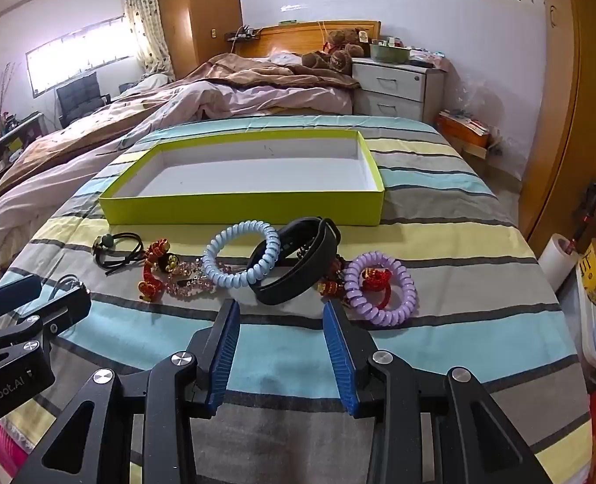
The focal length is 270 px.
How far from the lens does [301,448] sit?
100mm

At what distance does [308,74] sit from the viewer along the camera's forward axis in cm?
124.0

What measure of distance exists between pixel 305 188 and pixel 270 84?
1.024 m

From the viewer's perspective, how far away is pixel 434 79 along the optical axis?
105.3cm

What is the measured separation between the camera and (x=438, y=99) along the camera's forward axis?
1197mm

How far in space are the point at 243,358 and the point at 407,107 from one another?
132.1cm

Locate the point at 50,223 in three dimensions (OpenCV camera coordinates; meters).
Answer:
(-0.334, -0.025, 0.249)

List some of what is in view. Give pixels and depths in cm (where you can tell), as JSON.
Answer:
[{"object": "black wristband", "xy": [303, 262], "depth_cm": 15.2}, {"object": "blue coil tie", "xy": [240, 260]}, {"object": "wooden wardrobe", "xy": [562, 121]}, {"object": "empty lime-green tray", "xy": [238, 208], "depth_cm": 21.8}, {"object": "paper roll", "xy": [557, 259]}, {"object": "purple coil tie", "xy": [382, 287]}]

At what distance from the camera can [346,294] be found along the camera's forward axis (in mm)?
165

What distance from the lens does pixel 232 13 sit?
5.991ft

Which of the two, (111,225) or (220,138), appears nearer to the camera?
(111,225)

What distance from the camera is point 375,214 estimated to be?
0.216m

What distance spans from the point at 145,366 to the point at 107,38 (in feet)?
10.804

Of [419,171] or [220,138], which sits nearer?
[419,171]

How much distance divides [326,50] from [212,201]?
1716mm

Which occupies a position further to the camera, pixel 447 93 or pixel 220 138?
pixel 447 93

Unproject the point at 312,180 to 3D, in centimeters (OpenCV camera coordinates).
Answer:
(1.6, -6.6, 28.5)

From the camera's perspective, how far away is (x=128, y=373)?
126 mm
